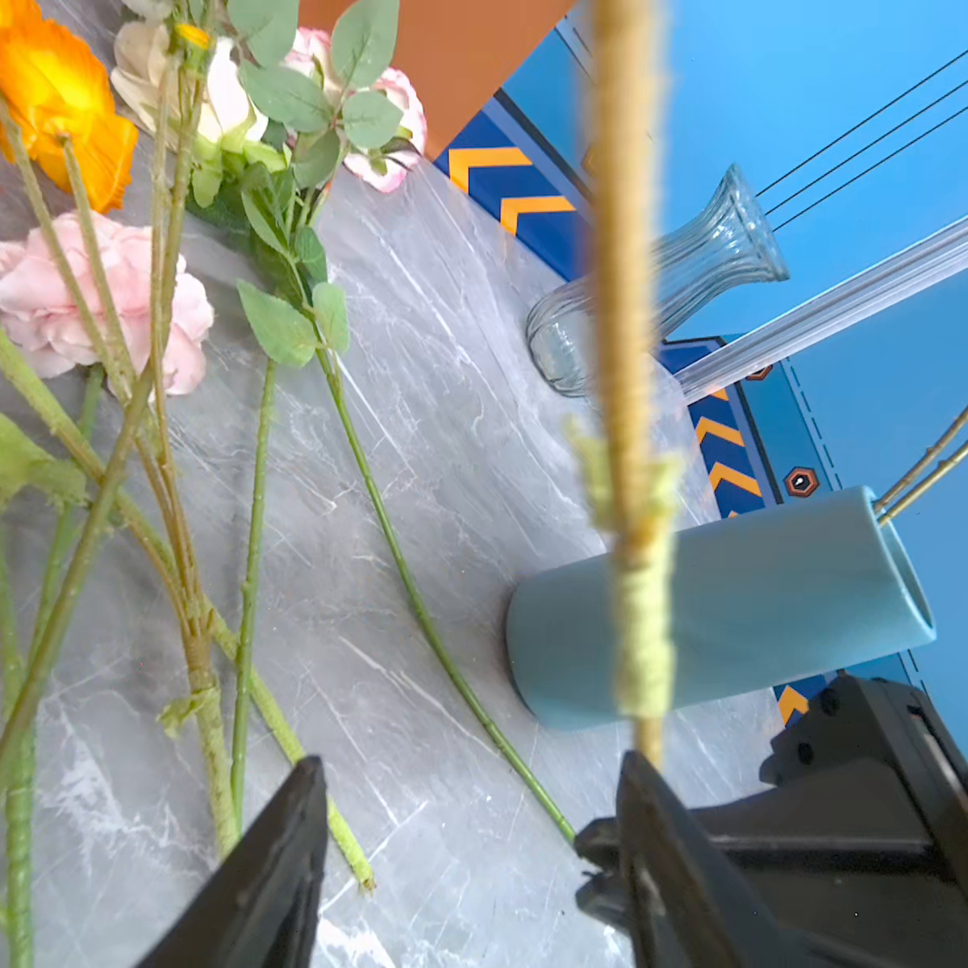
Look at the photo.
For the light-blue cylindrical vase at pixel 797,596 to line up with the gripper, a person would need to move it in this view to the left.
In this shot, the vertical image direction of the pink bloom at pixel 12,267 with respect to the light-blue cylindrical vase at pixel 797,596 is up.
To place the pink bloom at pixel 12,267 at the light-blue cylindrical vase at pixel 797,596, the robot would have to move it horizontally to the right in the image.
